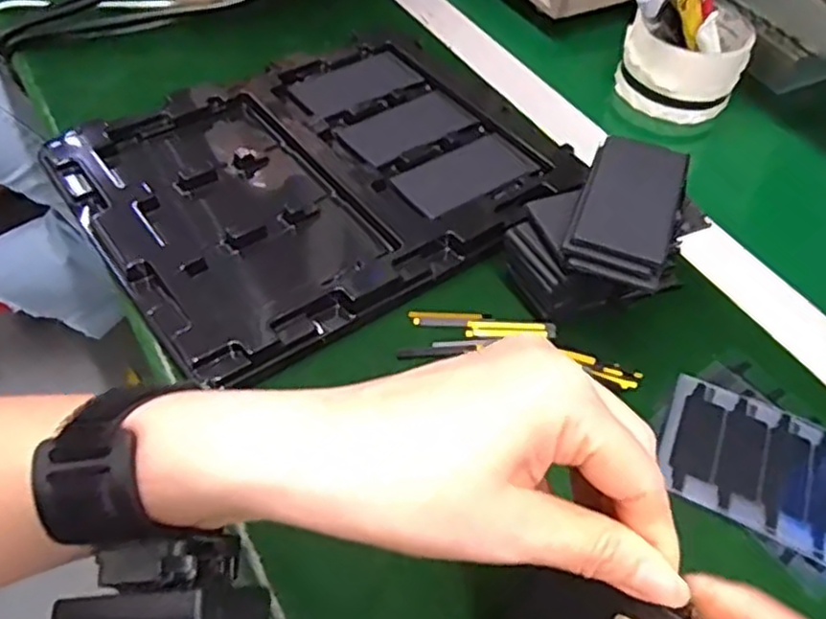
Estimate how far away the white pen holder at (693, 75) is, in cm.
52.0
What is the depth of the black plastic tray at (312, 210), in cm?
43.5
